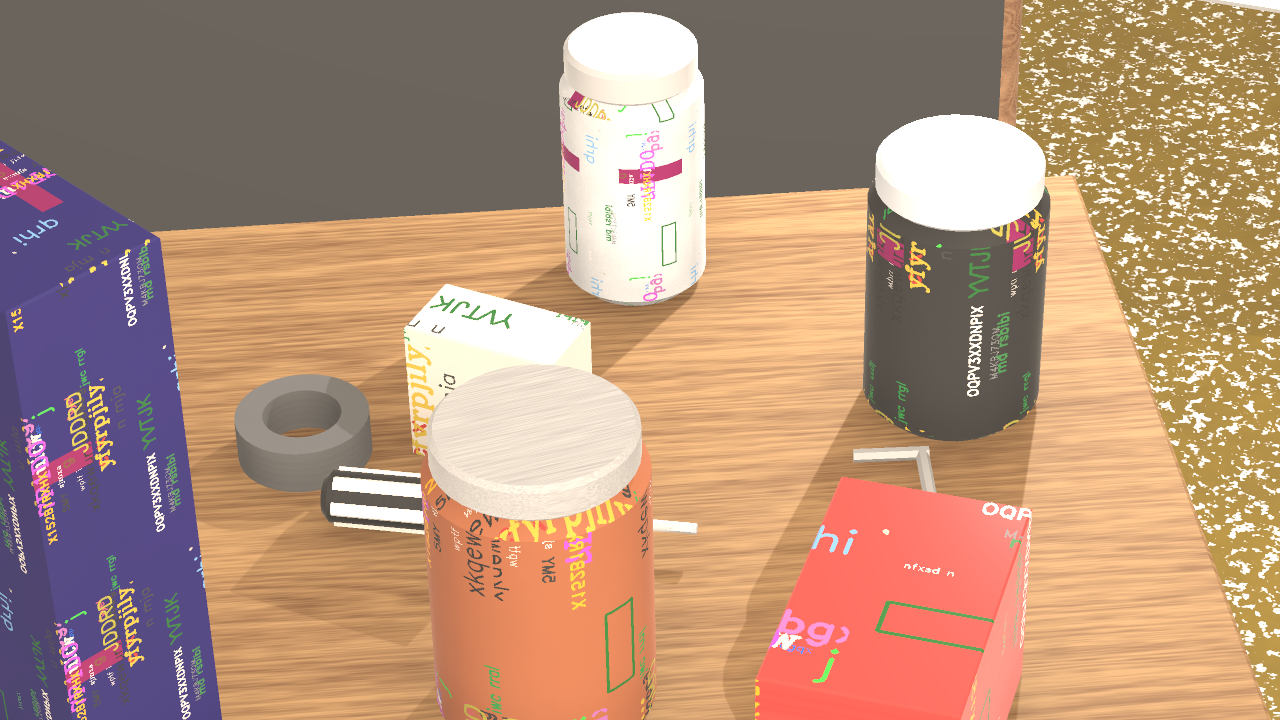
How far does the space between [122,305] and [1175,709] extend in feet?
1.35

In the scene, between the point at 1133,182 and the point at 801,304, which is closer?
the point at 801,304

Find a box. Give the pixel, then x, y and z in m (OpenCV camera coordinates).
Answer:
[903,611], at (0.090, 0.086, 1.091)

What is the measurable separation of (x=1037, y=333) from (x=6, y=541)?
43.5 cm

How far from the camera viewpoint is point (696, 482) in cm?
128.0

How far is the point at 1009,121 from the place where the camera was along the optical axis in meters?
2.63

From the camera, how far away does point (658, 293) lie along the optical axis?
1373mm

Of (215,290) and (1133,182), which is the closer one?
(215,290)

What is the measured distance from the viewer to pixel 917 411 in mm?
1287

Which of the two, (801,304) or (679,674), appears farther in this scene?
(801,304)

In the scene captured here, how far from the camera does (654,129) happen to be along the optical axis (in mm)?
1325

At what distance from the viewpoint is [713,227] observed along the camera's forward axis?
143.2 centimetres

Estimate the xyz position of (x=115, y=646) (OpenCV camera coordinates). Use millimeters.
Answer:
(-180, 98, 1096)

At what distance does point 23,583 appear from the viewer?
107.6 cm

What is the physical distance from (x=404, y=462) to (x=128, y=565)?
227 mm

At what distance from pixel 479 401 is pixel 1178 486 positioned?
12.39 inches

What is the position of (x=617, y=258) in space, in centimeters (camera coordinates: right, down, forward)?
(-1.0, -4.3, 136.2)

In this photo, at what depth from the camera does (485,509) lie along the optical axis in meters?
1.08
